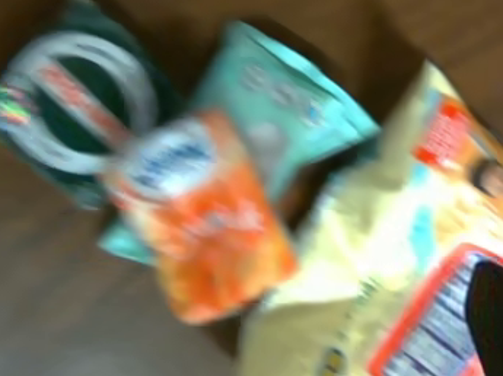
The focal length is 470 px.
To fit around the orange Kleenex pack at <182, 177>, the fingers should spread 1.9 inches.
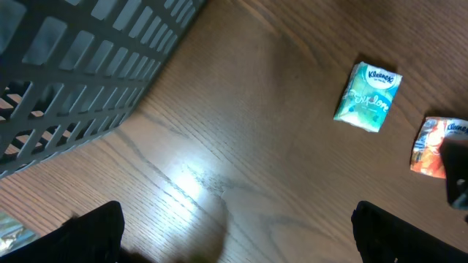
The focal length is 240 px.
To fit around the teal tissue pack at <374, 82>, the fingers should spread 2.1 inches.
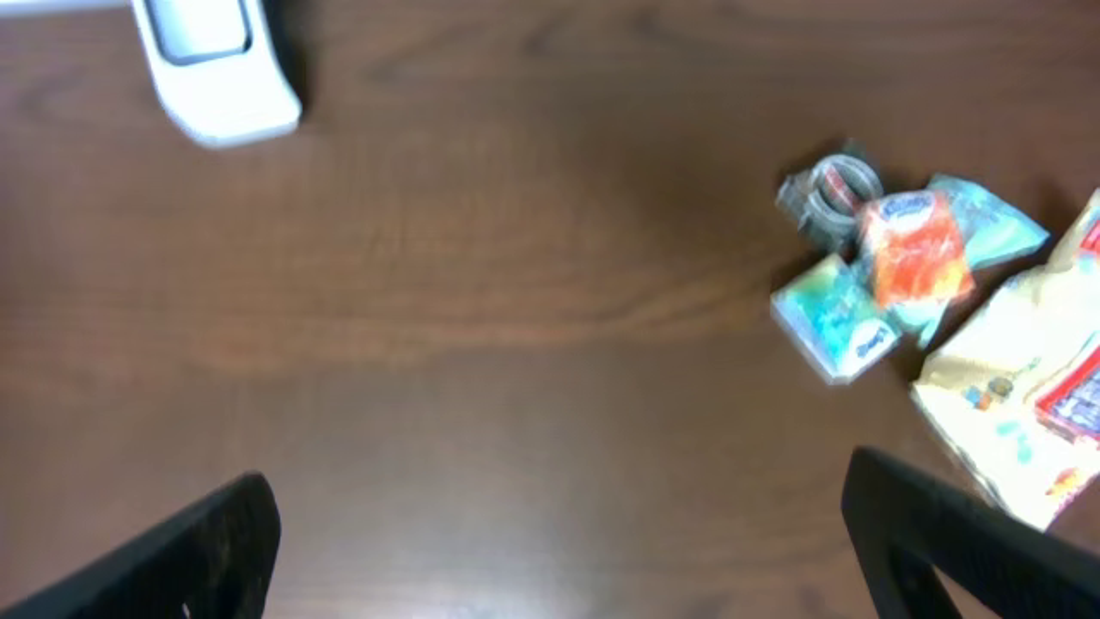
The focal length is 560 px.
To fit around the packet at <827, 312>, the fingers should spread 2.3 inches.
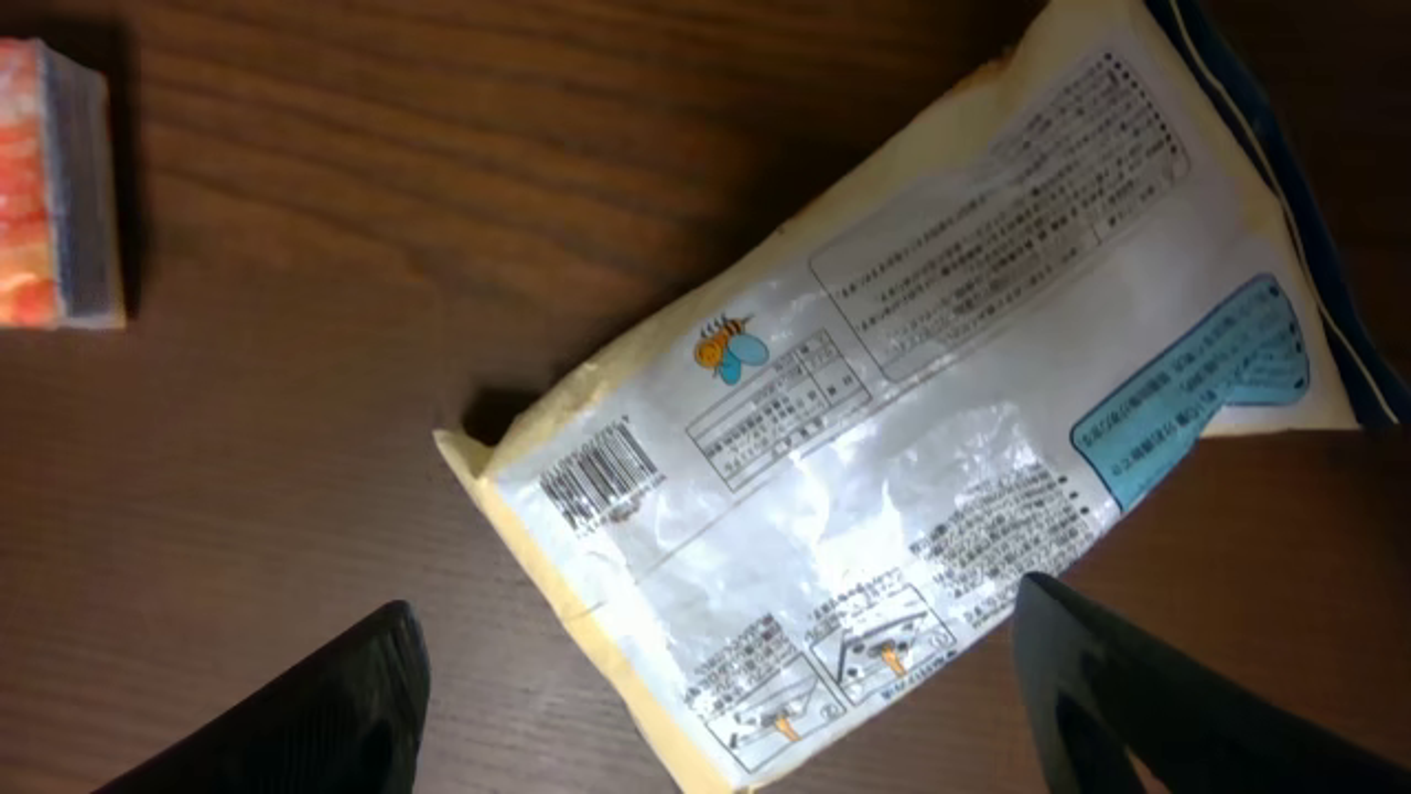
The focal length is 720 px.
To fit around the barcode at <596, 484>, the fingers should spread 1.0 inches.
